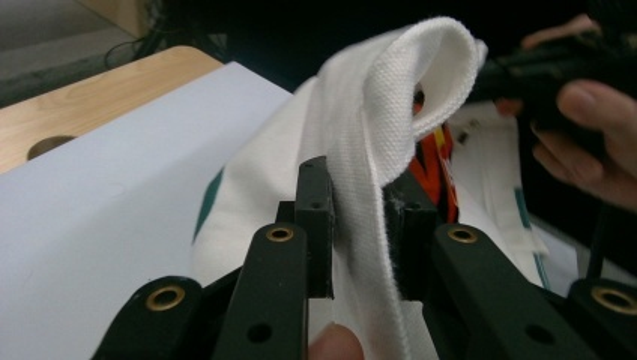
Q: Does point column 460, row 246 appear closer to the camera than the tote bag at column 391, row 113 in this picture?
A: yep
